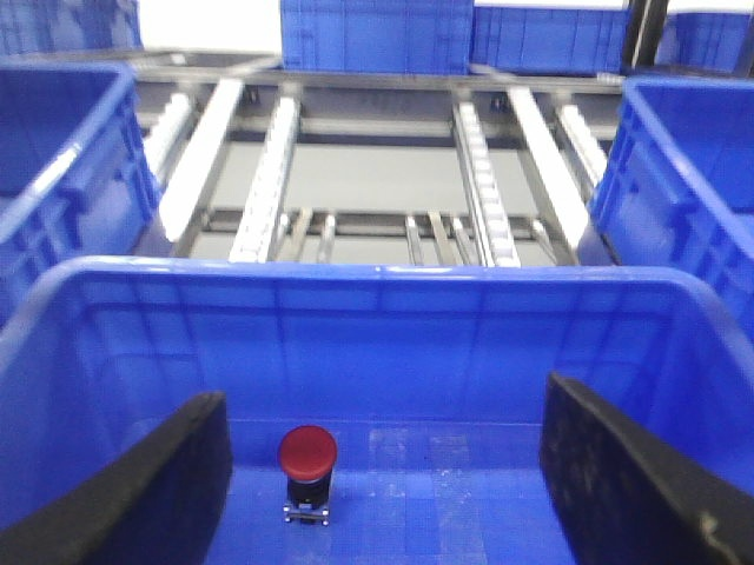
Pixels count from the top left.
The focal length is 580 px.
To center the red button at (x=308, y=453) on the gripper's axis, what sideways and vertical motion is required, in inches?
left 1.8 in; down 6.8 in
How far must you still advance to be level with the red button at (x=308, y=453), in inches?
8.4 in
